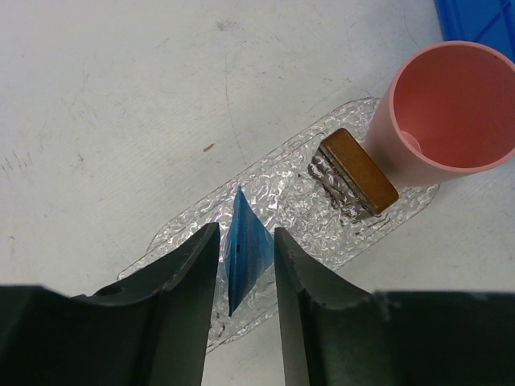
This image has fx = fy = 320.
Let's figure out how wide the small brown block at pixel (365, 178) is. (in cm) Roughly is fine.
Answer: 2cm
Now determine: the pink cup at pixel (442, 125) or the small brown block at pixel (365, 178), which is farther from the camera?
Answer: the pink cup
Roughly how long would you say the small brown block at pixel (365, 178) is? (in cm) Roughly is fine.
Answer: 6cm
